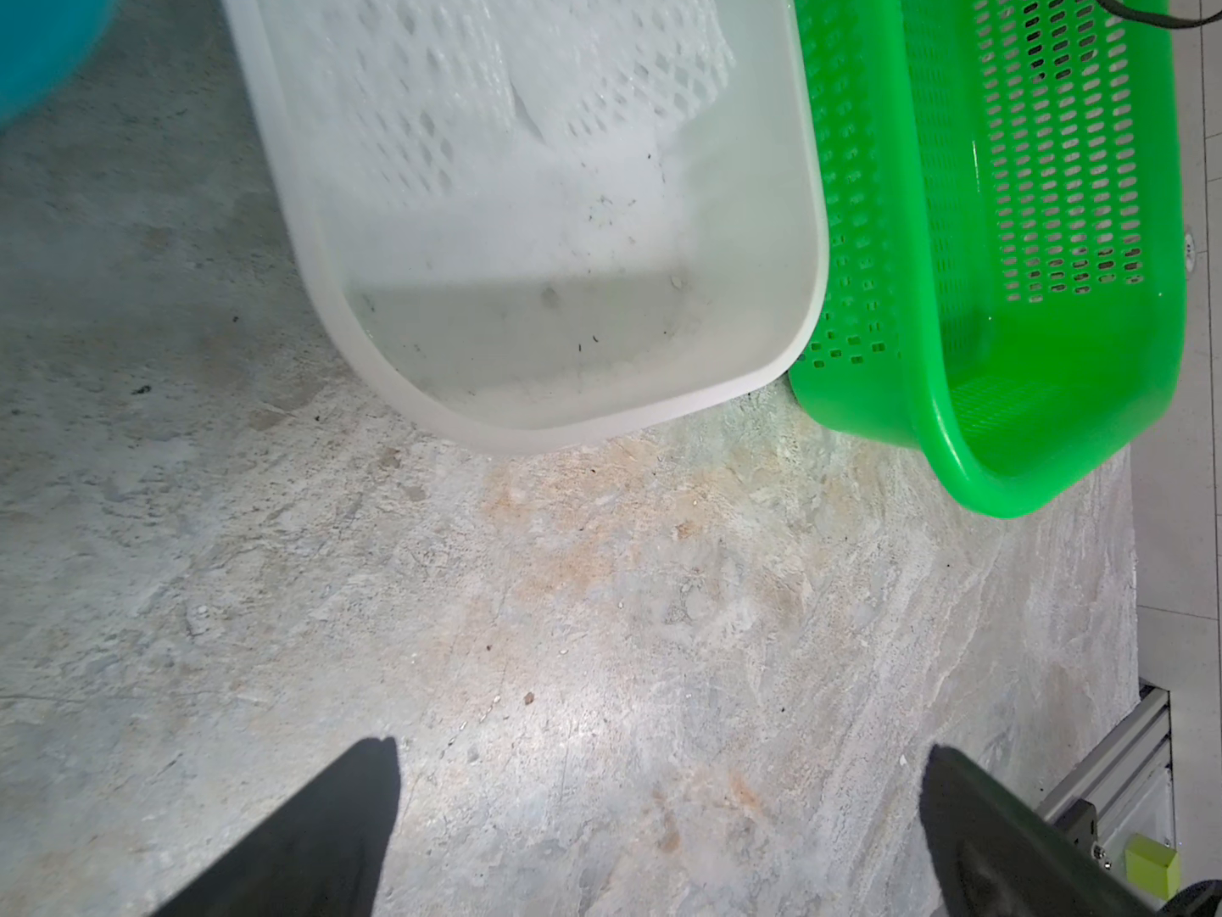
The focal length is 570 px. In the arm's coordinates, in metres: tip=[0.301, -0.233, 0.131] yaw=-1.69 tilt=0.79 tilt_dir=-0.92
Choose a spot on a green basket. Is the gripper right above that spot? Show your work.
Green basket: at (994, 349)
Spot straight below the gripper: (464, 610)
Gap right in the image ≈ 0.340 m
Gap up in the image ≈ 0.113 m
Image right, in the arm's axes = (cos(yaw), sin(yaw)) = (cos(-1.69), sin(-1.69)) = (-0.119, -0.993)
Image up, in the arm's axes = (-sin(yaw), cos(yaw)) = (0.993, -0.119)
Move = gap right × image right + gap up × image up = 0.340 × (-0.119, -0.993) + 0.113 × (0.993, -0.119) = (0.072, -0.351) m
New position = tip + move = (0.301, -0.233) + (0.072, -0.351) = (0.373, -0.584) m
Length of the move = √(0.072² + (-0.351)²) = 0.358 m
Lined up (within 0.02 m)? 0.358 ≥ 0.02, so no
